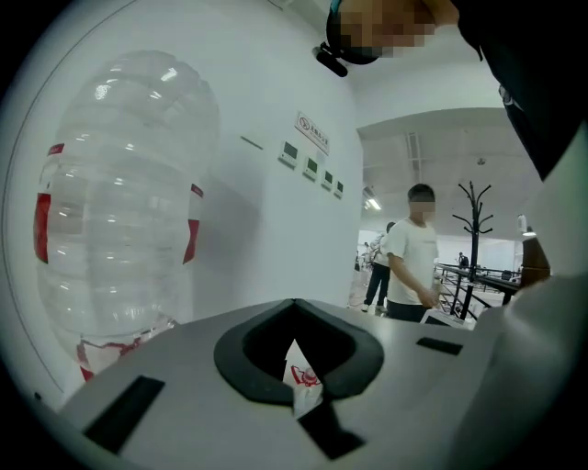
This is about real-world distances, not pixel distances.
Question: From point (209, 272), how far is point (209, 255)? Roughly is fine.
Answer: I get 5 cm.

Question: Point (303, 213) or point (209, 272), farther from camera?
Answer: The farther one is point (303, 213).

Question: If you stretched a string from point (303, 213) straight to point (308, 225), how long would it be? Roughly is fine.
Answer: The distance is about 6 cm.

